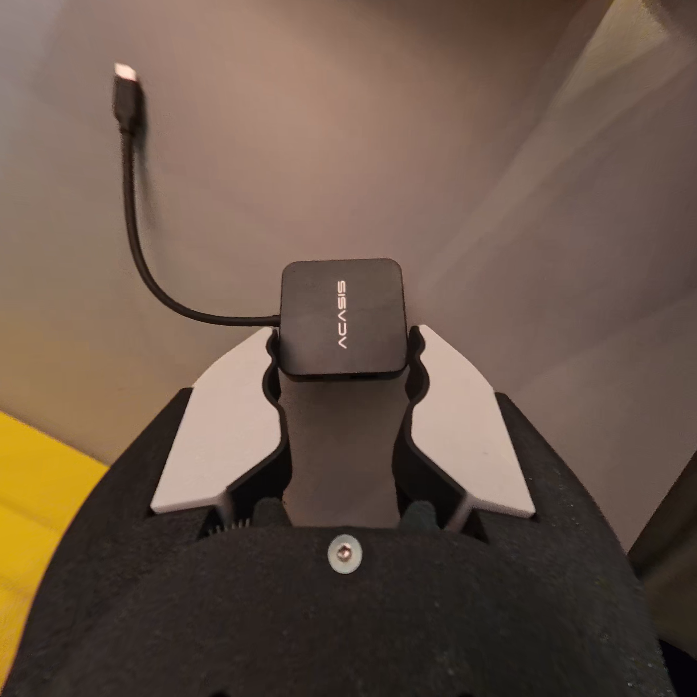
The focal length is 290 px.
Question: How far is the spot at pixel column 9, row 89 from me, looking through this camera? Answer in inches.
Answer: I'd say 6.2 in.

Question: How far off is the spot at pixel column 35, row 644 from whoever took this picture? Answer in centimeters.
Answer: Looks like 4.3 cm.

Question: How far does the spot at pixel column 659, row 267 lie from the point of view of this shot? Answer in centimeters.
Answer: 17.0 cm, roughly.

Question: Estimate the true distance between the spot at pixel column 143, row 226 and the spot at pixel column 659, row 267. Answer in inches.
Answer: The distance is about 11.7 in.

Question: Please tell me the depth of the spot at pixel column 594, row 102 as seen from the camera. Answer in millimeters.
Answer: Looks like 161 mm.

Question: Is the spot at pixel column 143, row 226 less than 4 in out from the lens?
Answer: no

